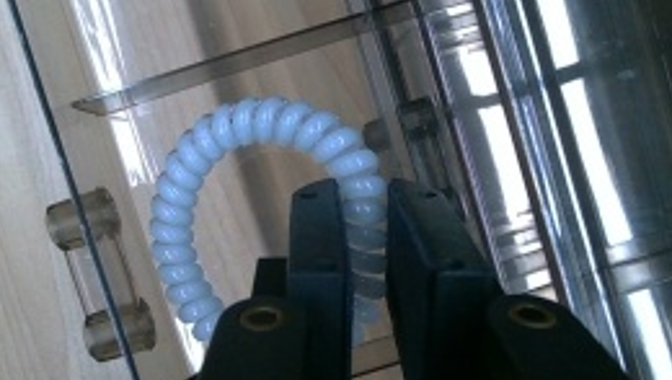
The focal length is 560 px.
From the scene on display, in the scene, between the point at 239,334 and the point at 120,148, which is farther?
the point at 120,148

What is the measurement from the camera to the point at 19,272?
0.193m

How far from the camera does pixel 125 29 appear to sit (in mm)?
194

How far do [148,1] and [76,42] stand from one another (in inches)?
1.15

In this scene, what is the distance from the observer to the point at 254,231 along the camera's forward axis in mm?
200

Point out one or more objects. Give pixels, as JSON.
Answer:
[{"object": "pale blue-white spiral hair tie", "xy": [213, 148]}, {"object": "clear handle", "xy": [94, 270]}, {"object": "clear box wall", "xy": [89, 32]}]

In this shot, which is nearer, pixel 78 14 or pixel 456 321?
pixel 456 321

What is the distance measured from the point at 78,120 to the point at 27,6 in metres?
0.043

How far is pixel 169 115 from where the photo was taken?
7.74 inches

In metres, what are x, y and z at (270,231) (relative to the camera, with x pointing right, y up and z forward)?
(-0.024, -0.015, 0.201)

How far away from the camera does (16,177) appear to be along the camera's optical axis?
19.2 centimetres

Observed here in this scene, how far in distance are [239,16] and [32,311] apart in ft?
0.418

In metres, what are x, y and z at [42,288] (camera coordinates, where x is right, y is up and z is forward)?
(-0.104, -0.035, 0.194)

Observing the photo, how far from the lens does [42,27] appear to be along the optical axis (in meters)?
0.192

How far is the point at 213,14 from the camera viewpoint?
0.647 feet

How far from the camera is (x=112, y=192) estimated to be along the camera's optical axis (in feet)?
0.641

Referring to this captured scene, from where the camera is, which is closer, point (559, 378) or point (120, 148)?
point (559, 378)

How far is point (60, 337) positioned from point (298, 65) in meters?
0.128
